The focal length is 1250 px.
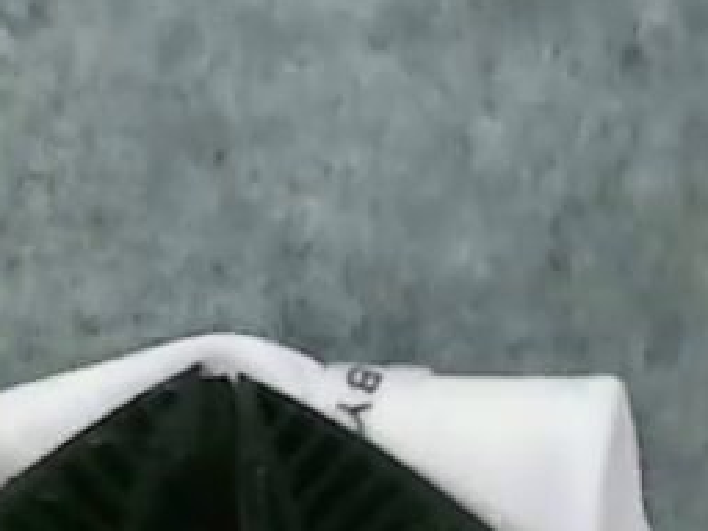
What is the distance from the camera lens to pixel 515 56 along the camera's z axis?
4.87 inches

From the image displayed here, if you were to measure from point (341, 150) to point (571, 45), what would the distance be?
0.082 feet

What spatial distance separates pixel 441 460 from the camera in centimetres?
11.6

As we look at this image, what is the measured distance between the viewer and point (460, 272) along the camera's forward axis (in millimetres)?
123

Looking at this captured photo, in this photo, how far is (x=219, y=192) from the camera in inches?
4.77

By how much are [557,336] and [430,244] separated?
0.015 m

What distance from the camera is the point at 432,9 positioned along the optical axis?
0.123m

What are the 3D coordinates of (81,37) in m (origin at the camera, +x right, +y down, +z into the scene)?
(-0.026, -0.022, 0.120)

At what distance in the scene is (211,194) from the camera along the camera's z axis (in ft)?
0.398

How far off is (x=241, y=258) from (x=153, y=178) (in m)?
0.012

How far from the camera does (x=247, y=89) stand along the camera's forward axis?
0.397 ft

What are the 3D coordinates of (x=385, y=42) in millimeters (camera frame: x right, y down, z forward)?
(3, -22, 122)

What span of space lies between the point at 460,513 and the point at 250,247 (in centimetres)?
3.3

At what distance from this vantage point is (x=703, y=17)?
126 millimetres

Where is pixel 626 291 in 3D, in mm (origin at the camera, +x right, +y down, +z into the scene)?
(27, 3, 125)

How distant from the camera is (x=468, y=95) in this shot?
12.3 cm
